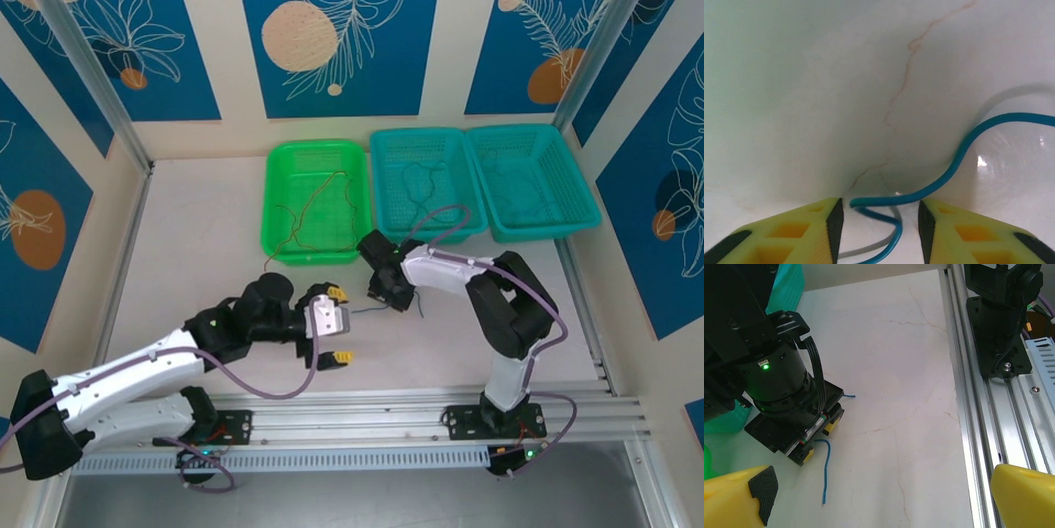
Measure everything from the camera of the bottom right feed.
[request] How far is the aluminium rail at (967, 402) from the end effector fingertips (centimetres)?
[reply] The gap is 26.3 cm.
